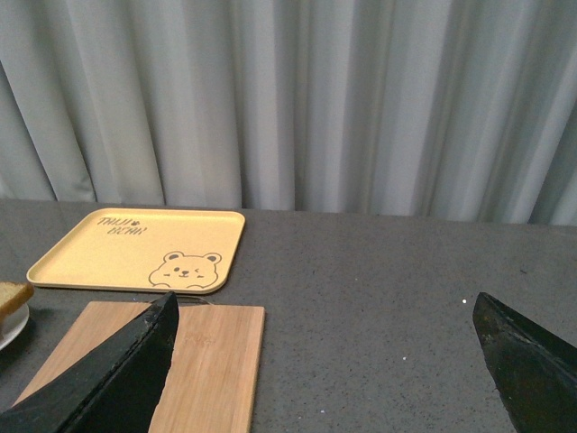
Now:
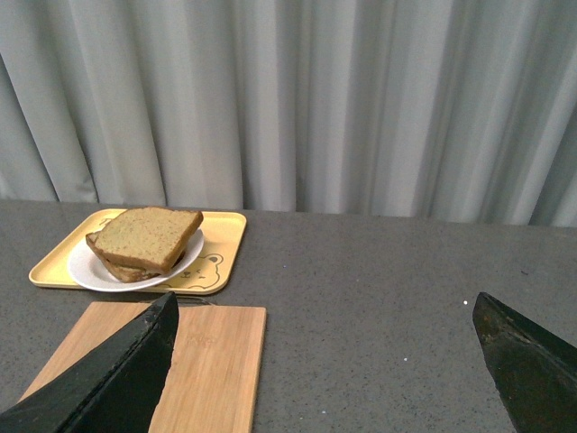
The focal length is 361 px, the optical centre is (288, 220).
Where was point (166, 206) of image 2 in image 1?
[164, 205]
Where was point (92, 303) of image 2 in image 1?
[90, 303]
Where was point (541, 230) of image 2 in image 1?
[540, 229]
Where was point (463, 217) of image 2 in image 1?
[462, 216]
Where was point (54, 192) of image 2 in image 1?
[52, 192]
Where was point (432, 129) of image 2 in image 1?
[431, 128]
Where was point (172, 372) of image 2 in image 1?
[171, 371]
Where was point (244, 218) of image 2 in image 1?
[243, 217]
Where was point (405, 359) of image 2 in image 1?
[404, 358]
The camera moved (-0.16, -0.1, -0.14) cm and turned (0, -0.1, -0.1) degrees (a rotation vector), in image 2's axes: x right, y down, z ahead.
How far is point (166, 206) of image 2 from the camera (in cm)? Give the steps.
Same point in image 1: (164, 205)
Lens distortion: small
Corrected for the turn = (164, 205) rotated by (0, 0.1, 0.1) degrees = (165, 205)
Parallax in x = 165 − 166 = -1 px, too small to triangulate
Estimated depth ≈ 75.9 cm
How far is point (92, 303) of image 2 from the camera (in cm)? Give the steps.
Same point in image 1: (90, 303)
Lens distortion: small
Corrected for the turn = (90, 303) rotated by (0, 0.1, 0.1) degrees = (91, 303)
Parallax in x = 91 − 92 = -1 px, too small to triangulate
Estimated depth ≈ 49.0 cm
